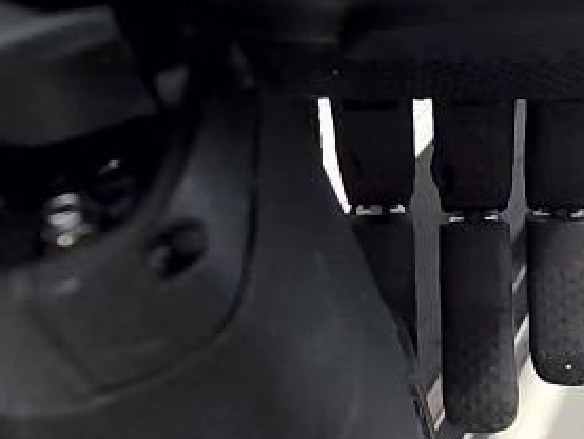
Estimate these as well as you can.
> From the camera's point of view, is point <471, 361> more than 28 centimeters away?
No
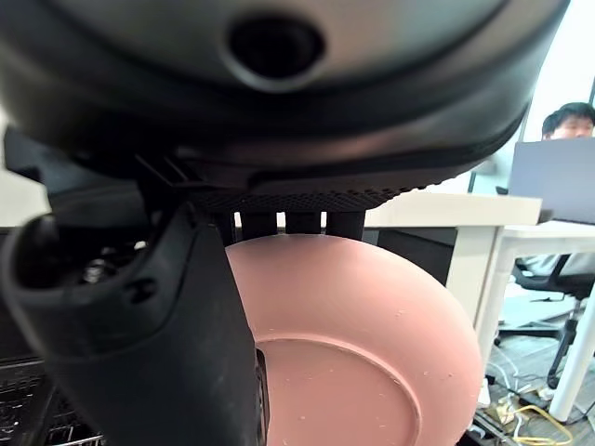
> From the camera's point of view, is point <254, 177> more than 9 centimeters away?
No
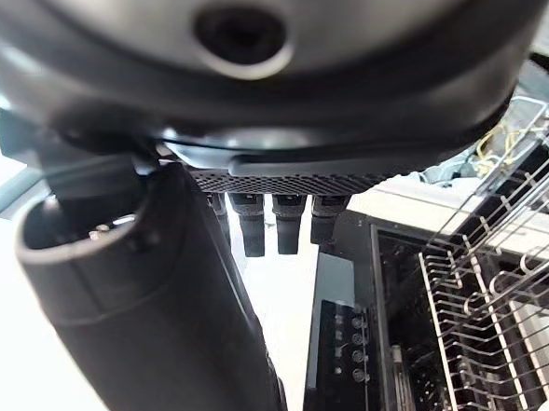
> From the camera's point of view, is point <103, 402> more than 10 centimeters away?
No
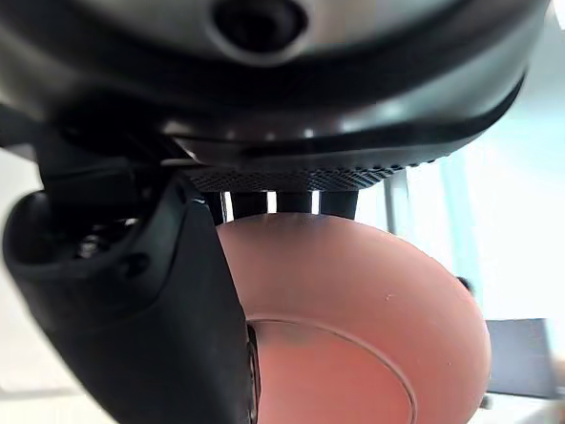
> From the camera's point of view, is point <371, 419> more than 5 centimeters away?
Yes
